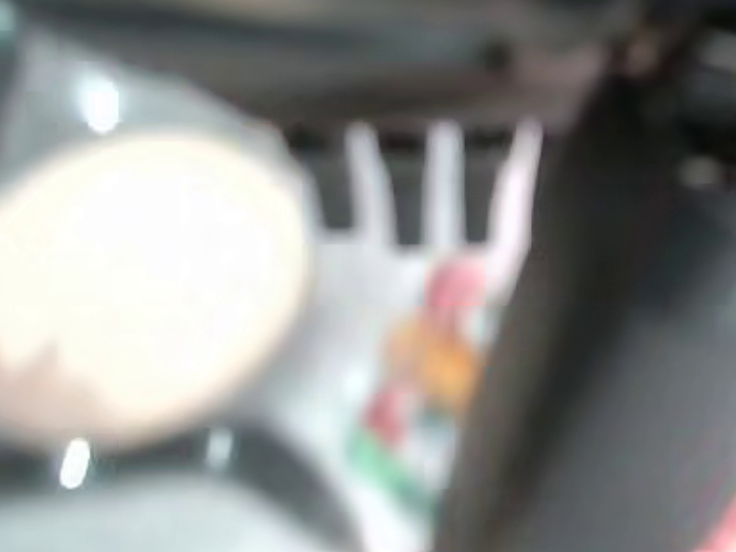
Between the spot at (x=163, y=169) and the spot at (x=285, y=279), which is nearer the lens? Use a full sentence.
Of the two, the spot at (x=285, y=279) and the spot at (x=163, y=169), the one nearest the camera is the spot at (x=163, y=169).
Is the spot at (x=582, y=440) further away from the camera than the spot at (x=102, y=167)?
No.
Give an estimate of the distance between the spot at (x=547, y=491) and the spot at (x=582, y=440). Use centimetres. Use a full sentence.
The segment joining the spot at (x=547, y=491) and the spot at (x=582, y=440) has a length of 1.0 cm.
